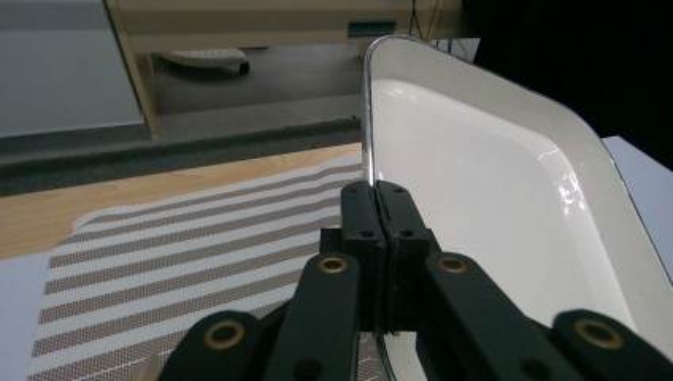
Input: Please identify which of the point at (138,324) and the point at (99,38) is nearest the camera.
Output: point at (138,324)
Input: Please identify which of the point at (451,135) and the point at (124,354) is nearest the camera.
Output: point at (451,135)
Input: Please identify which of the point at (511,88) and the point at (346,135) is nearest the camera.
Output: point at (511,88)
Input: At what distance from the camera does the point at (549,272) appear (centimetres)? Number only.
Output: 16.3
Input: What is the true 3D distance from the point at (99,38) to the point at (138,324) (centimetres)? Number only.
Output: 113.3
Input: how far the point at (549,272) from the point at (124,354)
[centimetres] Number only.
Output: 26.2
